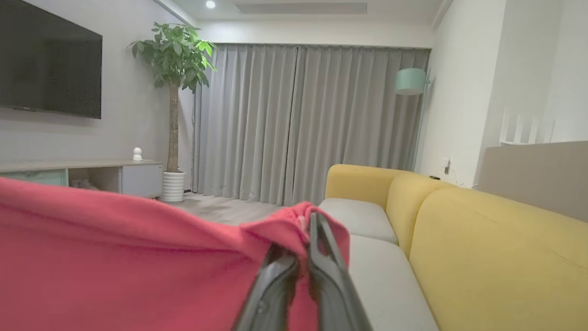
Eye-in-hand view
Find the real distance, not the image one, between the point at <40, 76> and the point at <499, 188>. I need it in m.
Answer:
2.88
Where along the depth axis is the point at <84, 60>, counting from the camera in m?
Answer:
2.30
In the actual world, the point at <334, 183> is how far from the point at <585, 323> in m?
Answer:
2.43
